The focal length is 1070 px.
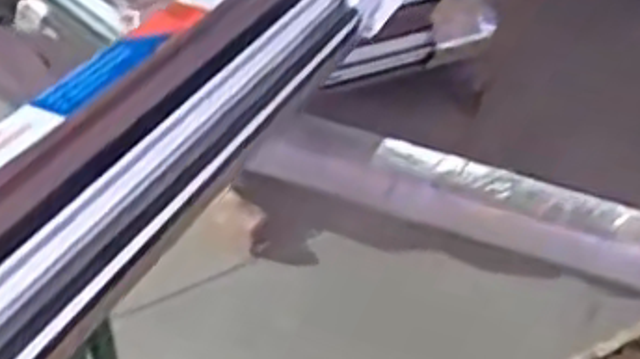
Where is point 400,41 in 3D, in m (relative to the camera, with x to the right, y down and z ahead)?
(0.158, -0.270, 2.117)

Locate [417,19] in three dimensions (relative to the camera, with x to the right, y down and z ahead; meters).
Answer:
(0.189, -0.310, 2.094)

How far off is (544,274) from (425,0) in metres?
0.566

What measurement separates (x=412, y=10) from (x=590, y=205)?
4.308 feet

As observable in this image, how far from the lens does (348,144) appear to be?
815 mm

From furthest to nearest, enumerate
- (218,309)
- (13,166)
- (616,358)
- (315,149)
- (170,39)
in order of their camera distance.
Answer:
(218,309) > (616,358) > (315,149) > (170,39) > (13,166)

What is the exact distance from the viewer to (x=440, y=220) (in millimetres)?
784

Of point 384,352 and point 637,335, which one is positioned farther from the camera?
point 384,352

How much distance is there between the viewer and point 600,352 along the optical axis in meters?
0.950

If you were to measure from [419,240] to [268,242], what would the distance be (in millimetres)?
276

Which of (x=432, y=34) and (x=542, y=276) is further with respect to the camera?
(x=432, y=34)

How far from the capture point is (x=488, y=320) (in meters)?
1.908

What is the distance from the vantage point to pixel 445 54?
2290 millimetres

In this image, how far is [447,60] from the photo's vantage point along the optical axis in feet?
7.615

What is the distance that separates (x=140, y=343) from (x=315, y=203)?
0.395m

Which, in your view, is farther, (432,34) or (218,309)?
(432,34)

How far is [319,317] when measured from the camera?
75.87 inches

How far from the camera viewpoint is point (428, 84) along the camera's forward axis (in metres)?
2.356

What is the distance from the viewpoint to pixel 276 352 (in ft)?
6.186

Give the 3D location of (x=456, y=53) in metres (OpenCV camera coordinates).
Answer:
(0.294, -0.272, 2.325)

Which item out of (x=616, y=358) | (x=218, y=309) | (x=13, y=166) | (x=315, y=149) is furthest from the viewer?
(x=218, y=309)

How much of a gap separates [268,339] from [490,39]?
85.1cm

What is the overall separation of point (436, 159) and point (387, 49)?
1.326 metres
